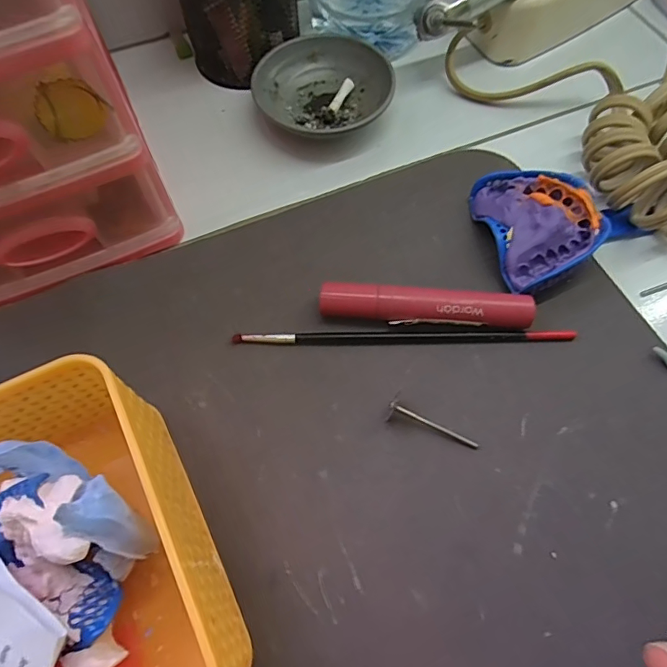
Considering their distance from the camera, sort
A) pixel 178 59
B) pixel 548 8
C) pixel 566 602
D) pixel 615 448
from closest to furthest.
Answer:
pixel 566 602 → pixel 615 448 → pixel 548 8 → pixel 178 59

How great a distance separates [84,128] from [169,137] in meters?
0.115

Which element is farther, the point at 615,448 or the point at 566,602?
the point at 615,448

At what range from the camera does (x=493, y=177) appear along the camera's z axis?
0.275 m

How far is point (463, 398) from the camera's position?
23.3 centimetres

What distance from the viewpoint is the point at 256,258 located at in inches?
10.82

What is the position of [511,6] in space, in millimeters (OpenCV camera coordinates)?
(115, -212, 310)

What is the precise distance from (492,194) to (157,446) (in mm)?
223

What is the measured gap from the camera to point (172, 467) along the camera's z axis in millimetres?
201

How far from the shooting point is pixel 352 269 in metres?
0.269

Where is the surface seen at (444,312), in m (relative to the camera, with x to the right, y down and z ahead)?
(0.055, -0.010, 0.237)

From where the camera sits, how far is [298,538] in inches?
8.13

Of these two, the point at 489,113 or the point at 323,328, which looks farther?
the point at 489,113

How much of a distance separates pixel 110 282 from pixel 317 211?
0.411 ft

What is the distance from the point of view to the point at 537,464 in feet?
0.713

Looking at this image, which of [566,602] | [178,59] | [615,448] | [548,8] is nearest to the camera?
[566,602]

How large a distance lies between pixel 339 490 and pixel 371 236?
142mm

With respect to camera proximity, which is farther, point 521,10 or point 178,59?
point 178,59

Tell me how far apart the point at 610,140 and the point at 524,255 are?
0.088 metres

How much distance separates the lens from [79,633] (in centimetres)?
16.2

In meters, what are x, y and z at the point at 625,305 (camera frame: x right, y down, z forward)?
(0.155, -0.015, 0.253)

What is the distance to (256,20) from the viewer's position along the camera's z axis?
0.328 m

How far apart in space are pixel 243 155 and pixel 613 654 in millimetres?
320
